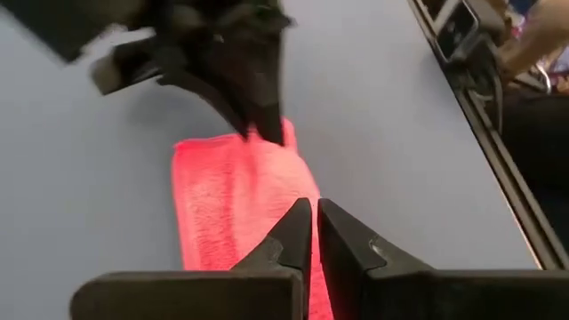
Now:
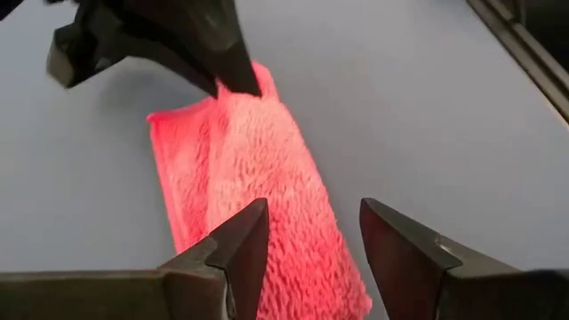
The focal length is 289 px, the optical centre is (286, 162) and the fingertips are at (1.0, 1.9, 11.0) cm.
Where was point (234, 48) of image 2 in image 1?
[272, 105]
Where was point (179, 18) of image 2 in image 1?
[234, 68]
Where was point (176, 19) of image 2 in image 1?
[231, 68]
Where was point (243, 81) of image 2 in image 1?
[273, 132]
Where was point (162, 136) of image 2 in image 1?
[183, 163]
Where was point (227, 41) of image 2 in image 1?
[268, 97]
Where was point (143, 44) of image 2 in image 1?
[194, 80]
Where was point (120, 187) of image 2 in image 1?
[132, 200]
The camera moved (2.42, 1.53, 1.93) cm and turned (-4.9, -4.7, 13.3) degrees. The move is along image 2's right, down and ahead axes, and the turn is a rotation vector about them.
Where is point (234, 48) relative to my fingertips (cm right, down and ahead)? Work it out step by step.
Same point in image 1: (272, 105)
Lens distortion: small
Corrected for the turn = (272, 105) rotated by (4.9, 4.7, -13.3) degrees = (280, 81)
Disparity in x = 280 - 234 = 46 px
Pixels from centre = 280 - 286 = -6 px
Depth = (focal length * move right - pixels from centre * move ahead) / disparity = (289 * 2.42 - (-6) * 1.93) / 46 = (699.38 - (-11.58)) / 46 = 710.96 / 46 = 15.5 cm
Right of the camera = (x - centre x) * depth / focal length = (234 - 286) * 15.5 / 289 = -2.8 cm
Down from the camera = (y - centre y) * depth / focal length = (48 - 162) * 15.5 / 289 = -6.1 cm
Offset = (right, down, depth) - fingertips = (-2.8, -6.1, 15.5) - (1.0, 1.9, 11.0) = (-3.8, -8.0, 4.5) cm
Is that point where the fingertips would close? no
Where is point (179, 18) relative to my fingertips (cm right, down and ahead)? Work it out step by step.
Same point in image 1: (234, 68)
Lens distortion: small
Corrected for the turn = (234, 68) rotated by (4.9, 4.7, -13.3) degrees = (233, 54)
Disparity in x = 233 - 179 = 54 px
Pixels from centre = 233 - 286 = -53 px
Depth = (focal length * move right - pixels from centre * move ahead) / disparity = (289 * 2.42 - (-53) * 1.93) / 54 = (699.38 - (-102.29)) / 54 = 801.67 / 54 = 14.8 cm
Right of the camera ~ -5.6 cm
Down from the camera ~ -7.5 cm
Offset = (right, down, depth) - fingertips = (-5.6, -7.5, 14.8) - (1.0, 1.9, 11.0) = (-6.6, -9.4, 3.8) cm
Is that point where the fingertips would close? no
